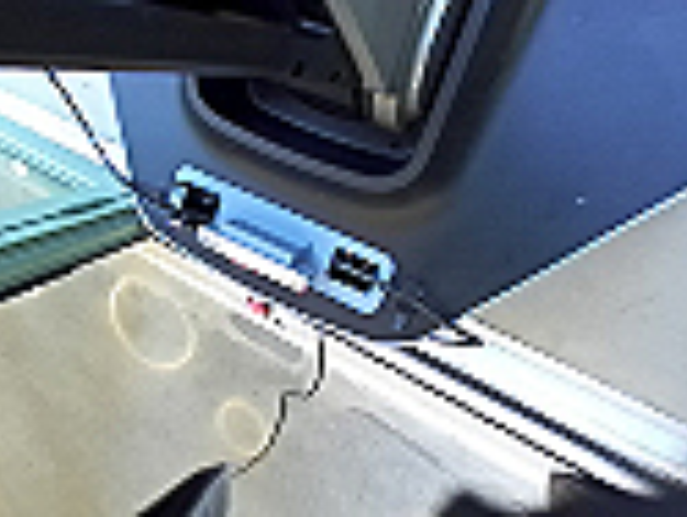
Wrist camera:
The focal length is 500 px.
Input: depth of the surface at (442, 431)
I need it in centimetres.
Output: Approximately 75.0 centimetres
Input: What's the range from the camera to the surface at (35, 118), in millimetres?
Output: Approximately 916 millimetres
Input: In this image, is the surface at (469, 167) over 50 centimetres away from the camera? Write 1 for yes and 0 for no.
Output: 0
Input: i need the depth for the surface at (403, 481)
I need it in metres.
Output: Approximately 0.811 metres
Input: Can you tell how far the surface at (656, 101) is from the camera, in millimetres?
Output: Approximately 313 millimetres
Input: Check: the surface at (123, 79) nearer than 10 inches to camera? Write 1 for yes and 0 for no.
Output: 0
